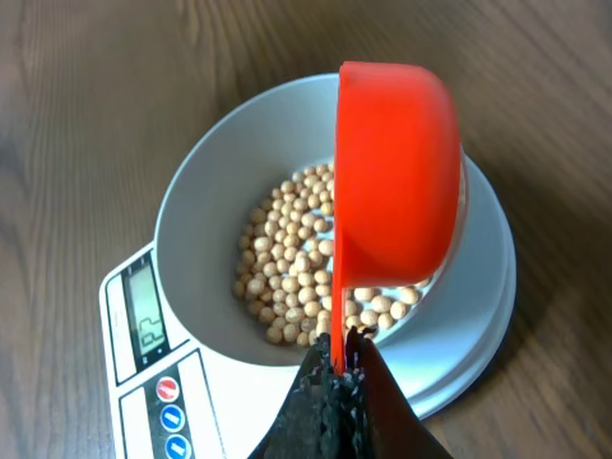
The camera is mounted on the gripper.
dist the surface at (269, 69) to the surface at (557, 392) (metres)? Somewhere around 0.281 m.
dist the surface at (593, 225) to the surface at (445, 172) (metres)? Somewhere around 0.138 m.
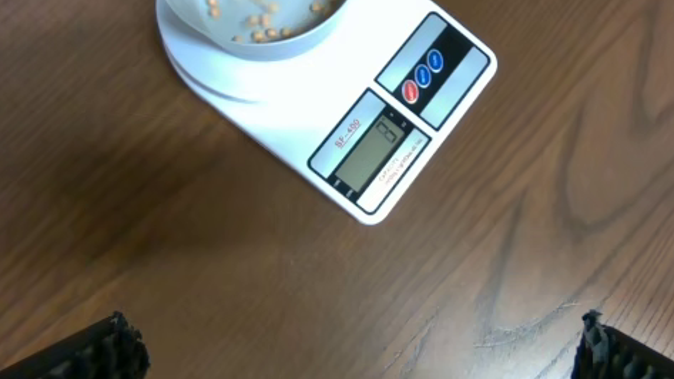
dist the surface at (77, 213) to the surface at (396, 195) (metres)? Somewhere around 0.214 m.
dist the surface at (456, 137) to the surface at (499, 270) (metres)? Somewhere around 0.097 m.
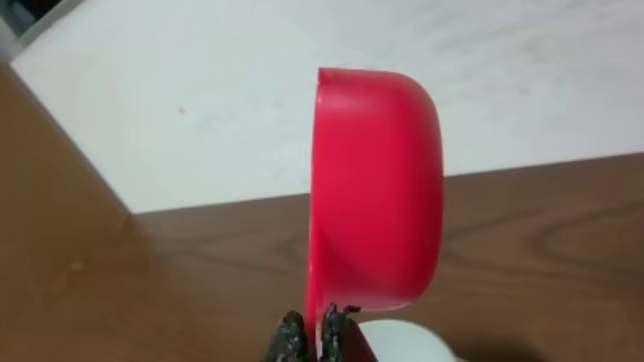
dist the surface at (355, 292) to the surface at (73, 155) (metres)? Somewhere around 1.012 m.
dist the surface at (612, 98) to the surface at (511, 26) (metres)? Somewhere around 0.102 m.
